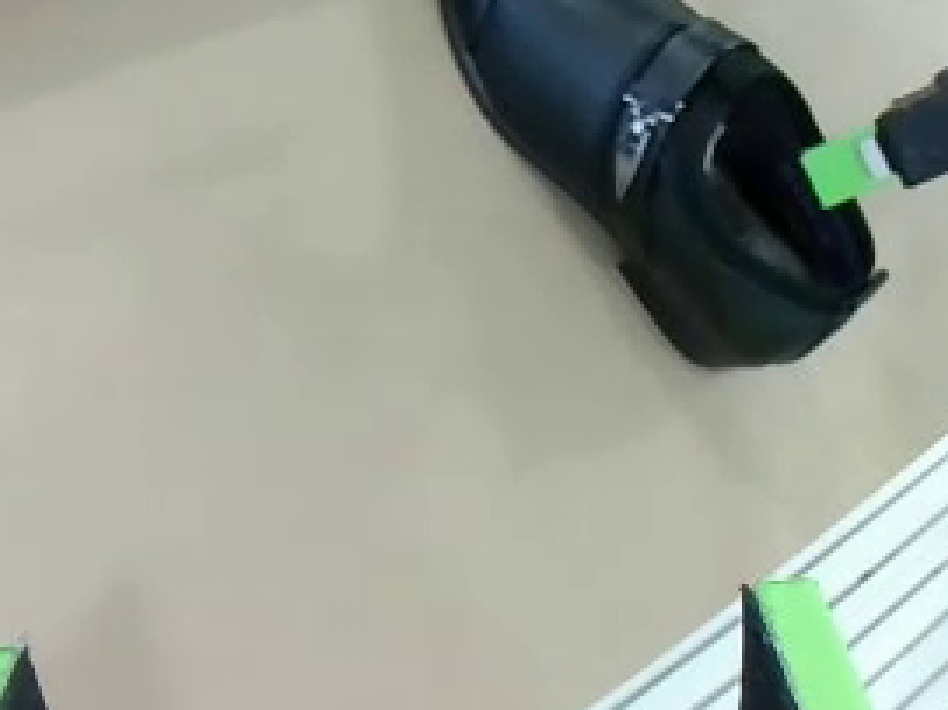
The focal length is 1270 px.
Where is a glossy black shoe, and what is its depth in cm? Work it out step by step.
Position in the image: (638, 106)
Endpoints: (542, 169), (715, 26)
Apparent span = √((715 - 542)² + (169 - 26)²) = 224 px
Actual span ≈ 9.6 cm
Distance = focal length · actual span / apparent span = 1270 · 9.6 / 224 = 54.4 cm
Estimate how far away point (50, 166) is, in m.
0.485
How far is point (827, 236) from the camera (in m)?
0.498
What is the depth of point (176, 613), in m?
0.469
